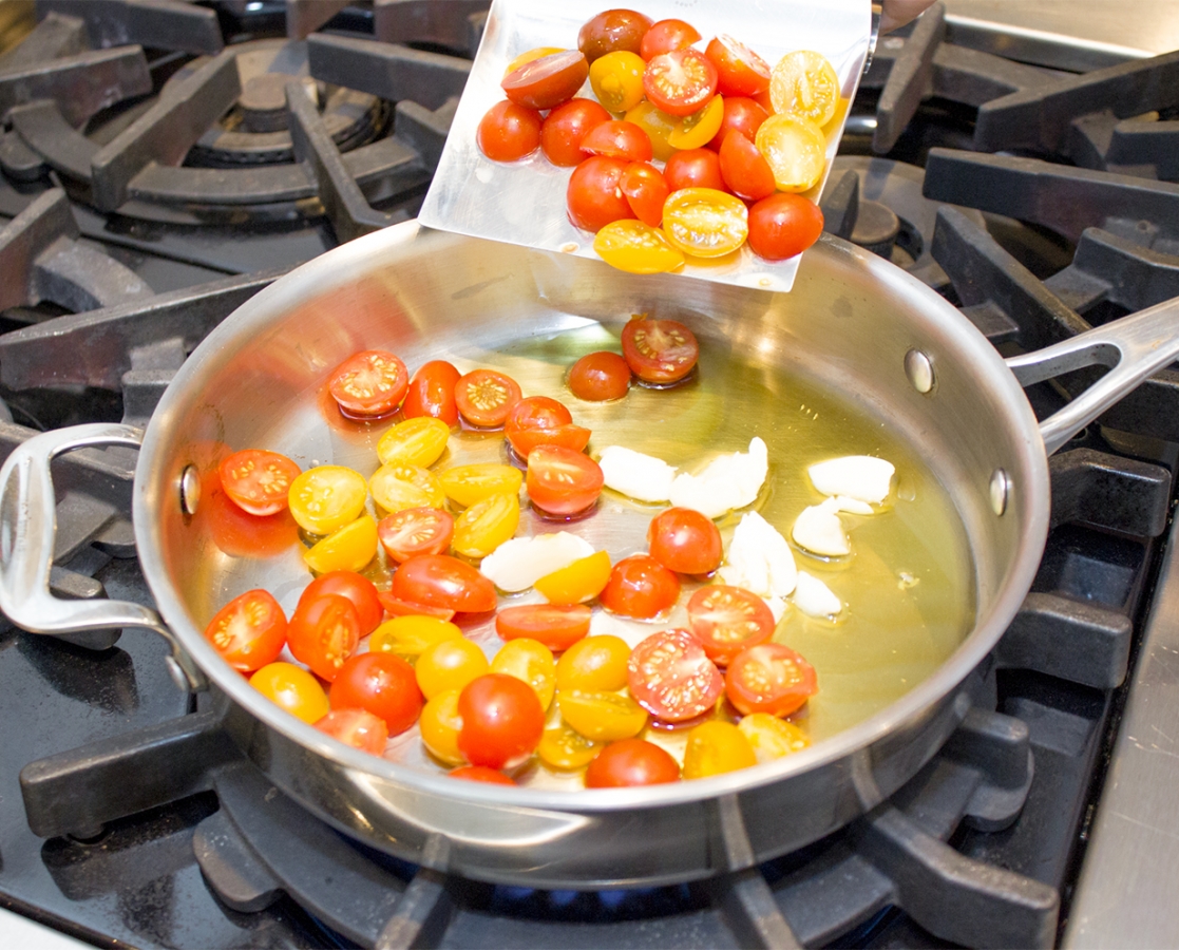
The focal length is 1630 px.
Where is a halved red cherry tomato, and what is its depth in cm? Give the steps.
Location: (443, 584)
Edge pixels: (394, 574), (495, 595)
Size in the image = sqrt((495 - 394)**2 + (595 - 574)**2) = 103 px
Real size ~ 3.0 cm
Distance = focal length * real size / size in the image = 1630 * 3.0 / 103 = 47.5 cm
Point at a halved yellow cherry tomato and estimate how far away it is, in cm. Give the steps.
Location: (635, 248)
Edge pixels: (594, 235), (683, 261)
Size in the image = sqrt((683 - 594)**2 + (261 - 235)**2) = 93 px
Real size ~ 2.9 cm
Distance = focal length * real size / size in the image = 1630 * 2.9 / 93 = 50.8 cm
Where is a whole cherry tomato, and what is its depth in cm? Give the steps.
Location: (379, 689)
Edge pixels: (339, 673), (421, 707)
Size in the image = sqrt((421 - 339)**2 + (707 - 673)**2) = 89 px
Real size ~ 2.4 cm
Distance = focal length * real size / size in the image = 1630 * 2.4 / 89 = 44.0 cm
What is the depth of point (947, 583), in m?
0.493
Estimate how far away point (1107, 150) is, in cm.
59.3
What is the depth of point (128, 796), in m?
0.422
